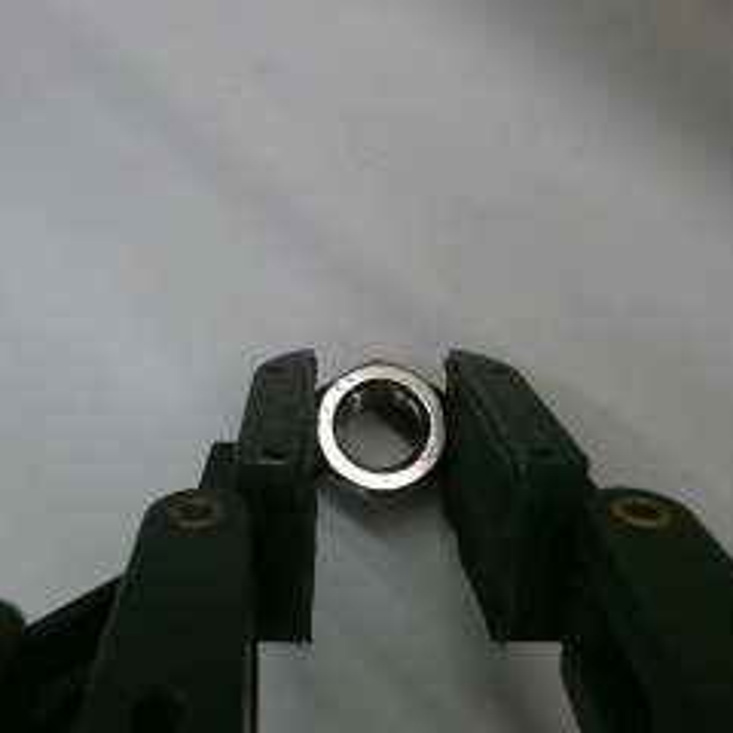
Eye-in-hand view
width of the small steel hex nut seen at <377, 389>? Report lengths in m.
0.018 metres
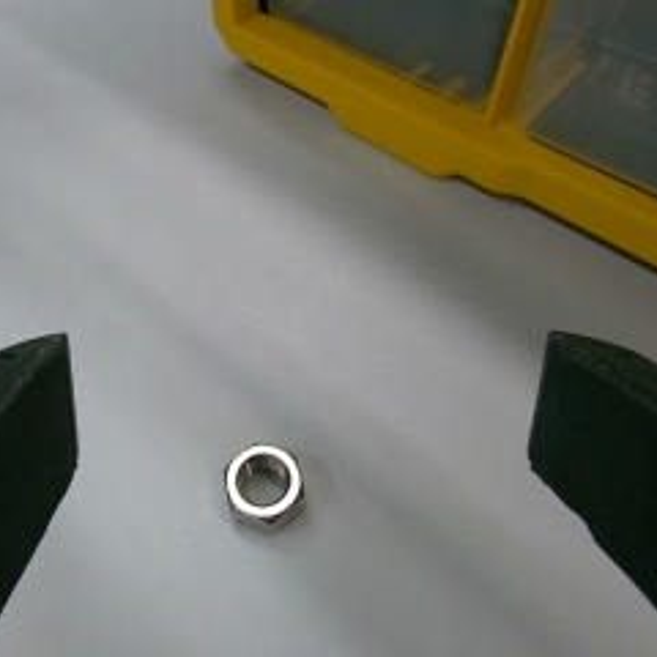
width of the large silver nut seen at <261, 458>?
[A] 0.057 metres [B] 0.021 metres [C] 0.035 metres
B
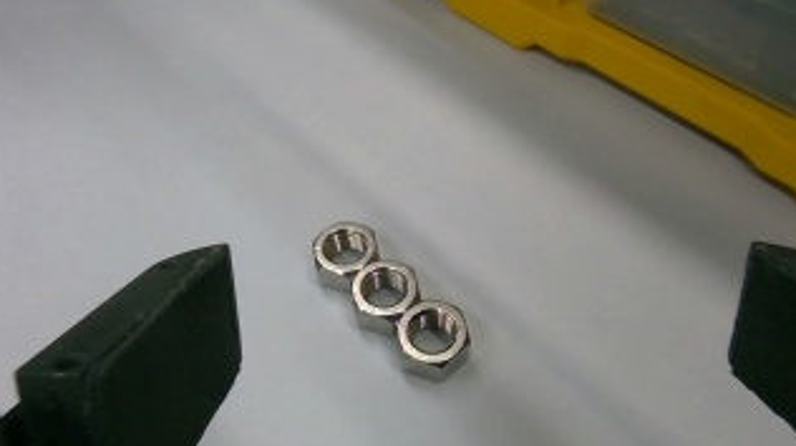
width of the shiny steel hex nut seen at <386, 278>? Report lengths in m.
0.020 metres
